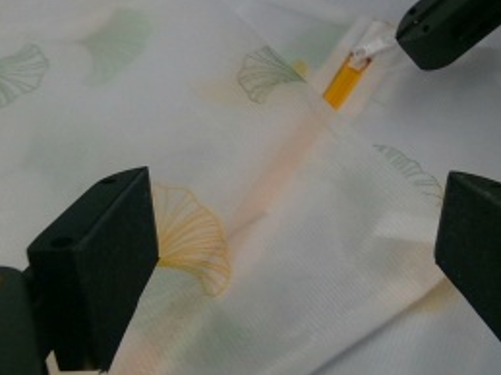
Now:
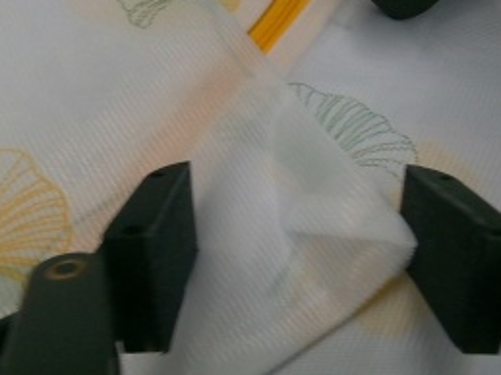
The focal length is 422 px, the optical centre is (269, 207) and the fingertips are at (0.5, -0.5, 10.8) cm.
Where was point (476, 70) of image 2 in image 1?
[479, 132]
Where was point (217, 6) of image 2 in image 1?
[306, 86]
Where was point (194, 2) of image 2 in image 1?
[293, 85]
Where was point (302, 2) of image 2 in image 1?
[351, 86]
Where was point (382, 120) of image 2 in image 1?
[415, 165]
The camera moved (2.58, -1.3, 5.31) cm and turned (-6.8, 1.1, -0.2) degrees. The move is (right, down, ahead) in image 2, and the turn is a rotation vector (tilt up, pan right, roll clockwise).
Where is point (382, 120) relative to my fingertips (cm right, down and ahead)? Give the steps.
In image 1: (415, 165)
Lens distortion: small
Corrected for the turn = (415, 165) rotated by (6.8, -1.1, 0.2) degrees = (409, 115)
Disparity in x = 409 - 382 = 27 px
Pixels from centre = 409 - 269 = 140 px
Depth = (focal length × move right - pixels from centre × move ahead) / disparity = (422 × 2.58 - 140 × 5.31) / 27 = (1088.76 - 743.4) / 27 = 345.36 / 27 = 12.8 cm
Right of the camera = (x - centre x) × depth / focal length = (382 - 269) × 12.8 / 422 = 3.4 cm
Down from the camera = (y - centre y) × depth / focal length = (120 - 207) × 12.8 / 422 = -2.6 cm
From the fingertips = (right, down, depth) - fingertips = (3.4, -2.6, 12.8) - (0.5, -0.5, 10.8) = (2.9, -2.1, 2.0) cm
Between the fingers? no
